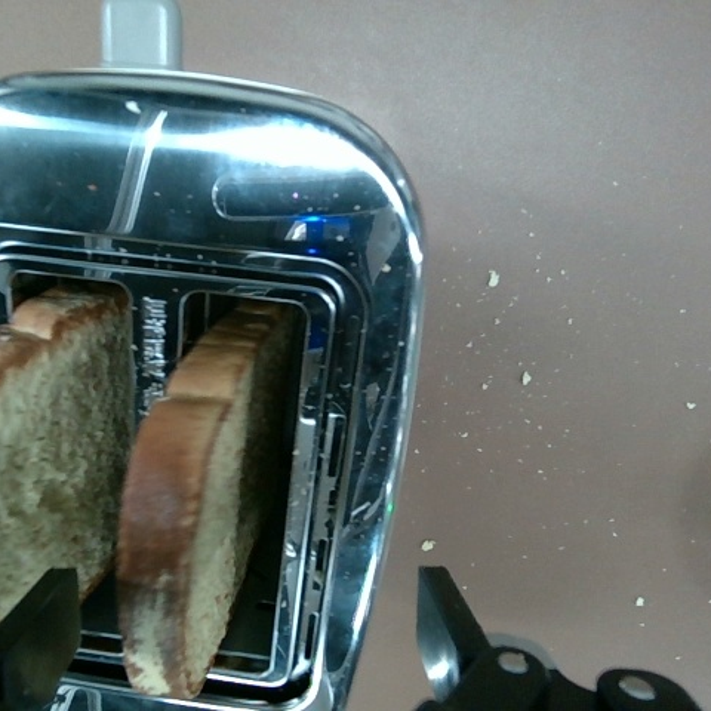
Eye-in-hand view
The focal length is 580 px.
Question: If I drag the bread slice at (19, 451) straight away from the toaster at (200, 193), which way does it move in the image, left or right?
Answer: left

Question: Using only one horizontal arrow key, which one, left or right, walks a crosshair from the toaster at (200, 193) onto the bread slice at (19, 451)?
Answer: left

